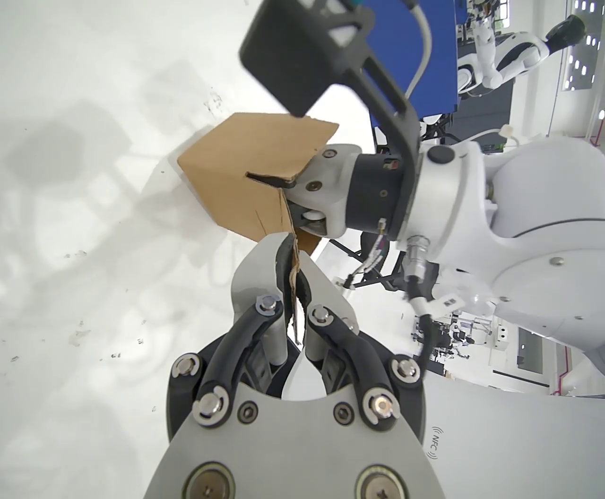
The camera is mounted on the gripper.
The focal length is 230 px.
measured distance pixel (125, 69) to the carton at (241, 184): 13.5 centimeters
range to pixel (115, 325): 18.5 centimeters
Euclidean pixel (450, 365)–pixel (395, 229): 696.4 centimeters
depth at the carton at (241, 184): 16.6 centimeters
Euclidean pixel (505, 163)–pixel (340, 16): 12.4 centimeters
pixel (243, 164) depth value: 16.8 centimeters
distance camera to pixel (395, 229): 14.7 centimeters
